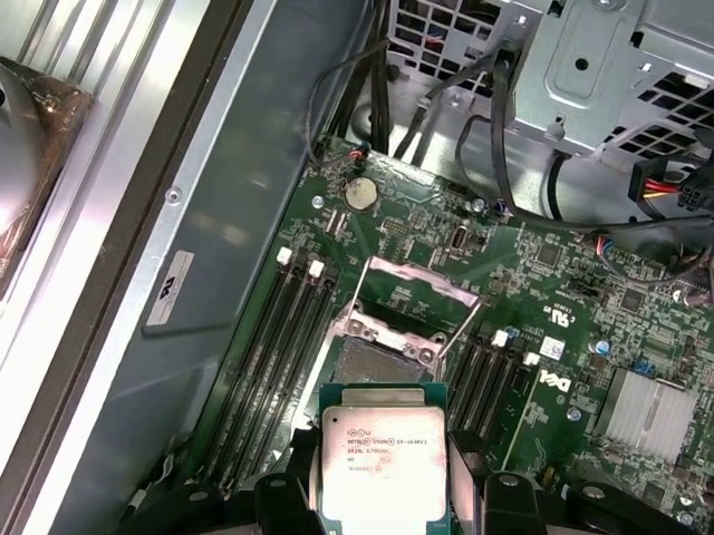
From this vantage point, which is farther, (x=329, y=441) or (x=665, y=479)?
(x=665, y=479)

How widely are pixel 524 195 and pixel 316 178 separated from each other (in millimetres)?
138

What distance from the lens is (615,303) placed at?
272mm

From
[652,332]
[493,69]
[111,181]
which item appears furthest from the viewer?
[111,181]

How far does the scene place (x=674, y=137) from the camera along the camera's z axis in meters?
0.251

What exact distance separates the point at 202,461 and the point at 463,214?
8.77 inches

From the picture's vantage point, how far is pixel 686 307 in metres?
0.271

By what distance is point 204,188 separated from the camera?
160mm

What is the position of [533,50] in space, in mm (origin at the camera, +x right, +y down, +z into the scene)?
(80, -102, 199)

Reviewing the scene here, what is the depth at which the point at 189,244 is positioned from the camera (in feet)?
0.549

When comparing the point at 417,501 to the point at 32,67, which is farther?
the point at 32,67

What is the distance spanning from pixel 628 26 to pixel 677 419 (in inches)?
8.61

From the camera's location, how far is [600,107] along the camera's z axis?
0.198 m

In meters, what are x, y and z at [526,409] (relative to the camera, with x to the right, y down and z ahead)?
(0.098, 0.079, 0.254)

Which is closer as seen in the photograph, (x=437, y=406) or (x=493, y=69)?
(x=437, y=406)

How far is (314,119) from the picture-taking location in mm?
266

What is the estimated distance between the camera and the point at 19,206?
0.973 ft

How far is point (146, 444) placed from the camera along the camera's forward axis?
217 mm

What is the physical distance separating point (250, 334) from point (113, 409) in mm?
113

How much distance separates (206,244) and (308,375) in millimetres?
119

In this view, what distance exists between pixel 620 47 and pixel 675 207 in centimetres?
12.8

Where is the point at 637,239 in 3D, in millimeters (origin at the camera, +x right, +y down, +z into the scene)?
(182, -22, 283)

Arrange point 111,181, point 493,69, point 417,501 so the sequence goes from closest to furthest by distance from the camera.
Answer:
point 417,501 < point 493,69 < point 111,181
